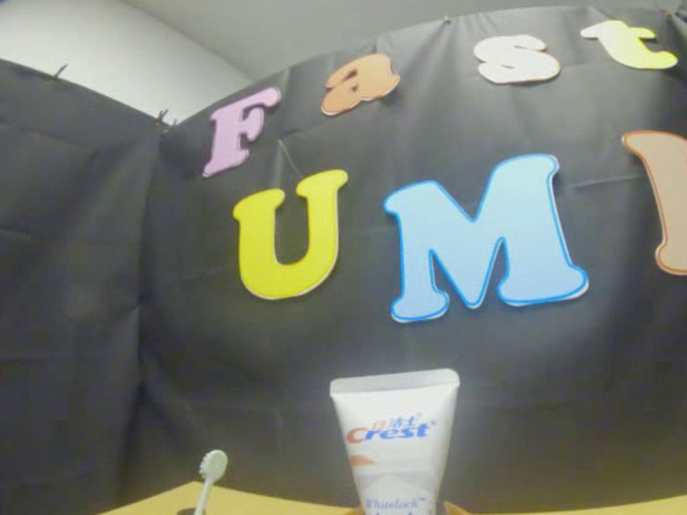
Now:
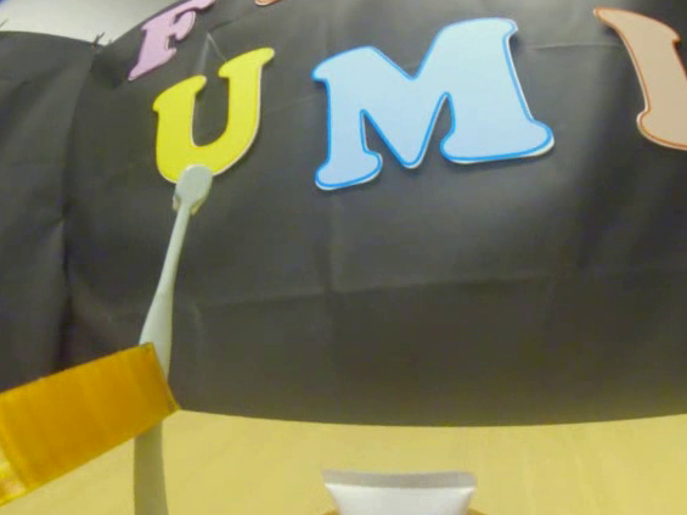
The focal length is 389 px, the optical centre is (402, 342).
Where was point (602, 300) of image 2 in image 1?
[627, 413]
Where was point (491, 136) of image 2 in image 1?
[539, 282]
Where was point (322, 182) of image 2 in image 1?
[397, 315]
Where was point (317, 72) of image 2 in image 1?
[388, 204]
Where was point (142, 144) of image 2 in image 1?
[224, 250]
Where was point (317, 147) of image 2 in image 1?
[392, 280]
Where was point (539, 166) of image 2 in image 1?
[576, 305]
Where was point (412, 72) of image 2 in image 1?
[472, 213]
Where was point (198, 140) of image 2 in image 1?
[281, 258]
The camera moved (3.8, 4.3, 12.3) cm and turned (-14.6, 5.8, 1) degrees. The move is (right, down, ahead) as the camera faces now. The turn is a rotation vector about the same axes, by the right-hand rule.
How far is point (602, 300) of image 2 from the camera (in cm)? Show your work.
Same point in image 1: (627, 413)
Lens distortion: too large to triangulate
Depth by eye ~ 46.8 cm
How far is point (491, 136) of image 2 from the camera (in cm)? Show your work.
Same point in image 1: (539, 282)
Lens distortion: too large to triangulate
Depth by eye ~ 45.7 cm
